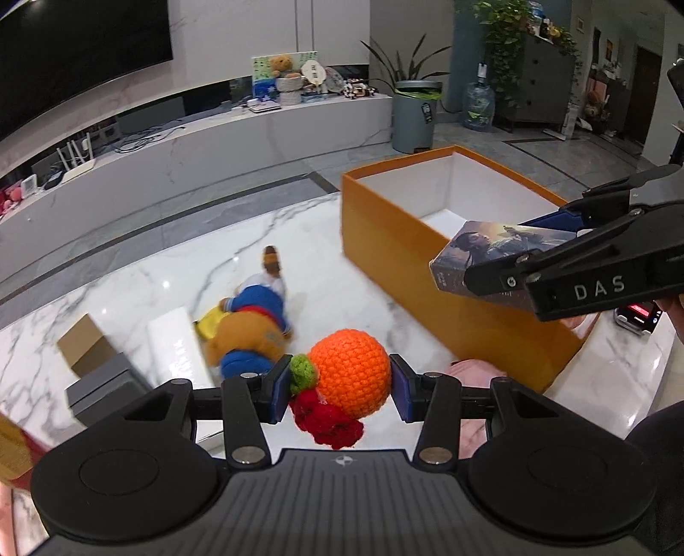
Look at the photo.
<question>How far is the surface at column 110, row 196 from where the picture was taken in meters? Round it. Use a full sentence.</question>
<answer>Seen from the camera, the surface at column 110, row 196 lies at a depth of 1.2 m.</answer>
<question>Is the surface at column 223, row 107 or the surface at column 114, row 110 the nearer one? Use a full sentence.</question>
<answer>Depth-wise, of the surface at column 223, row 107 and the surface at column 114, row 110, the nearer is the surface at column 114, row 110.</answer>
<question>What's the depth of the surface at column 316, row 67 in this frame in meters? Round it. Use a full sentence.</question>
<answer>The camera is separated from the surface at column 316, row 67 by 1.5 m.</answer>
<question>the camera and the surface at column 526, row 60 more than 4.1 m apart? True or false?</question>
<answer>False</answer>
<question>From the camera's point of view, how much farther is the surface at column 294, row 99 than the surface at column 154, row 293 in meters? Round it. Use a full sentence.</question>
<answer>The distance from the camera to the surface at column 294, row 99 exceeds that to the surface at column 154, row 293 by 1.1 m.</answer>
<question>Estimate, in the real 3D scene, the distance from the surface at column 223, row 107 to the surface at column 154, row 293. [meters] Round it. Use a full sentence.</question>
<answer>distance from the surface at column 223, row 107 to the surface at column 154, row 293 is roughly 1.6 m</answer>
